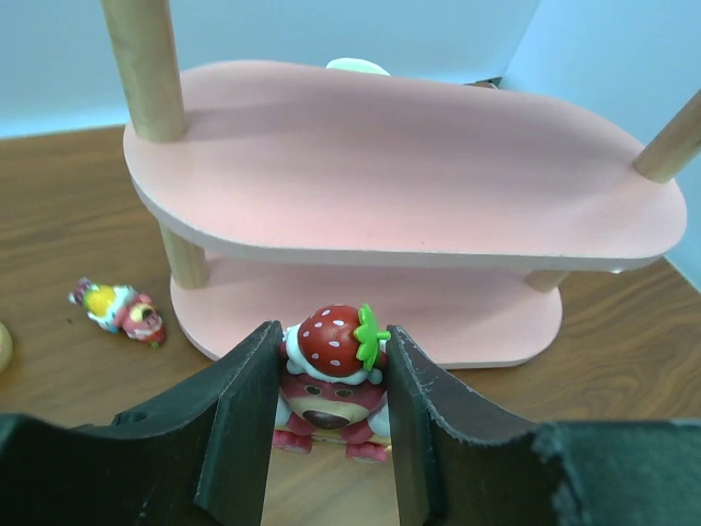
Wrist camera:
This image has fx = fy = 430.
(1) How far is the point at (381, 436) from me, looking through this camera?
Solution: Approx. 14.5 cm
(2) what is distance of the point at (319, 287) to the camera
Solution: Approx. 40.8 cm
(3) Can you tell how far the point at (288, 102) is from the camera?
Solution: Approx. 29.4 cm
(4) The point at (657, 186) closer than the point at (502, 25)?
Solution: Yes
(5) The point at (65, 252) or the point at (595, 68), farther from camera?
Solution: The point at (595, 68)
